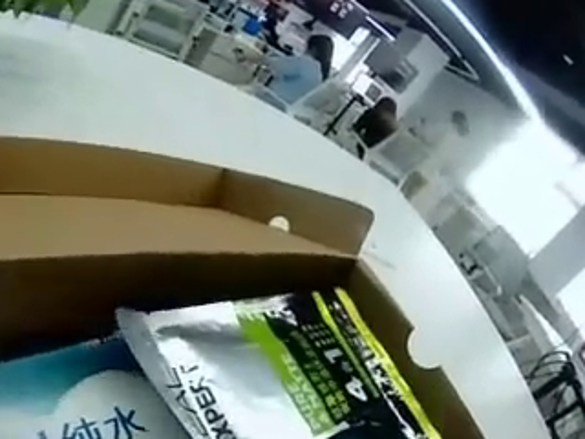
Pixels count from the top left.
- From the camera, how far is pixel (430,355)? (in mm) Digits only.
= 443
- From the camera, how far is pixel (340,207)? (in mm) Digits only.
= 286
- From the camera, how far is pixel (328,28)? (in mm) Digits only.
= 2967
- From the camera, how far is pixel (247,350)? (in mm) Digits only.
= 147
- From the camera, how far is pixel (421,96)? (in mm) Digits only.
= 5635
